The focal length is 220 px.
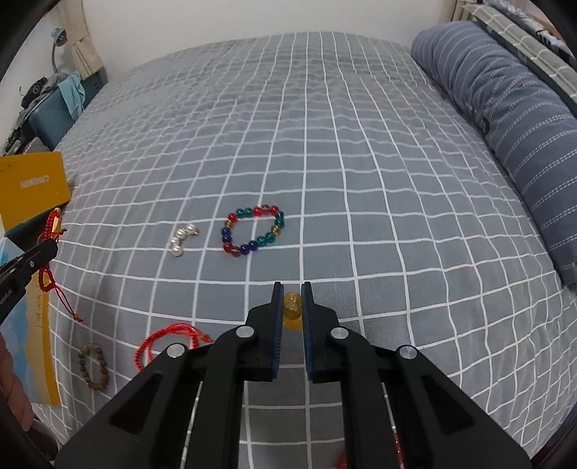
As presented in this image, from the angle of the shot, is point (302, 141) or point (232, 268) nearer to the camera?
point (232, 268)

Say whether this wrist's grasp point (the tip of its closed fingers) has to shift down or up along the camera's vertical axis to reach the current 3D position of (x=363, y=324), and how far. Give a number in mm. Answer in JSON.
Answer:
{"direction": "down", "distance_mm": 41}

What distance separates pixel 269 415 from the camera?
13.6 centimetres

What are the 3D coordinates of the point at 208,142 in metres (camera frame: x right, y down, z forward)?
(-0.142, -0.154, 0.328)

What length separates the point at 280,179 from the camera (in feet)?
0.887

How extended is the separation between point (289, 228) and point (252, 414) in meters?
0.183

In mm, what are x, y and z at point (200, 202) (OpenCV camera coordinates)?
(-115, -40, 254)

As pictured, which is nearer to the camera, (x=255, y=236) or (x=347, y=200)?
(x=255, y=236)

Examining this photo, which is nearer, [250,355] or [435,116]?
[250,355]

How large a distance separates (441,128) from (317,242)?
1.295 feet

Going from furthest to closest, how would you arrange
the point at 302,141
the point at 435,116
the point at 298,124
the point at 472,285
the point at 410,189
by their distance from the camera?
the point at 435,116 → the point at 298,124 → the point at 302,141 → the point at 410,189 → the point at 472,285

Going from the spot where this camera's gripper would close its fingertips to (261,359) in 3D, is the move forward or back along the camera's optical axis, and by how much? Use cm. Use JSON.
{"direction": "back", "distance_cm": 6.6}

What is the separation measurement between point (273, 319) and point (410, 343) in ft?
0.494

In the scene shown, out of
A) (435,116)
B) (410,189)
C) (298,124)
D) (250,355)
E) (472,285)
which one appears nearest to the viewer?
(250,355)

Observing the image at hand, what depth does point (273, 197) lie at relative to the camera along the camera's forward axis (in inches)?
9.97

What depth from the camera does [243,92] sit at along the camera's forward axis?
431 millimetres

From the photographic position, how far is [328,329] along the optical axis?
7.8 cm

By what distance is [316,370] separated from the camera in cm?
6.1

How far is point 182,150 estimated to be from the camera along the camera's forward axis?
0.322 metres

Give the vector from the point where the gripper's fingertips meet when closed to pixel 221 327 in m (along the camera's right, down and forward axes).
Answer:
(-0.064, 0.044, 0.045)

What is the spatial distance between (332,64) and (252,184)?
0.547 metres

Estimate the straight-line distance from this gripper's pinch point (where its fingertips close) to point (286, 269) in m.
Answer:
0.076

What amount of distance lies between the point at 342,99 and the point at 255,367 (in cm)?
48.6

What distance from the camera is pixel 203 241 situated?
0.731 ft

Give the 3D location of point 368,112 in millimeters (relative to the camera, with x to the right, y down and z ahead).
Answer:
(144, -240, 371)

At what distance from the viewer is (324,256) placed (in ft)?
0.689

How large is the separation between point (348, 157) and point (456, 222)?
0.172 m
